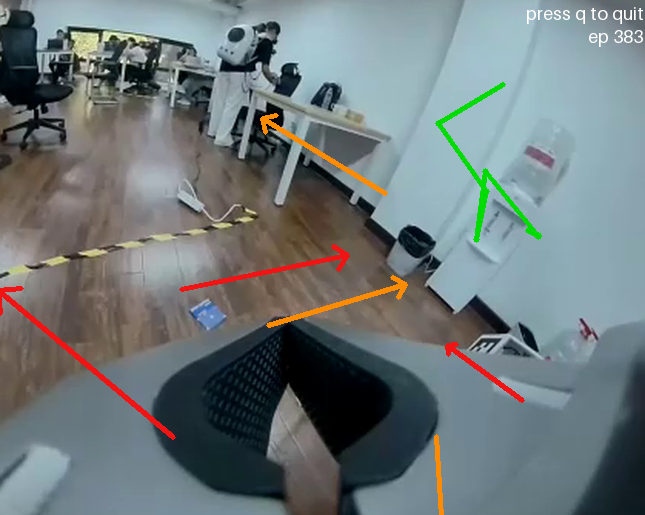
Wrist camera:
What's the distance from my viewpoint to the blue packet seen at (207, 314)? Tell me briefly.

That's 0.86 m.

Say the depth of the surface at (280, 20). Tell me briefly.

The camera is 2.48 m from the surface at (280, 20).

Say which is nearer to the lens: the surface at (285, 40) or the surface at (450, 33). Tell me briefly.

Going with the surface at (450, 33).

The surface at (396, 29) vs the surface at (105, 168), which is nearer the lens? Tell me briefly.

The closer one is the surface at (105, 168).

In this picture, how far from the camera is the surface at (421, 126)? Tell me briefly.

I'd estimate 1.49 m.

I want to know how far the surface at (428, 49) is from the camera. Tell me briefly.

Approximately 1.40 m.

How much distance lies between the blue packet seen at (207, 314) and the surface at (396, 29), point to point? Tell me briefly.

2.66 m

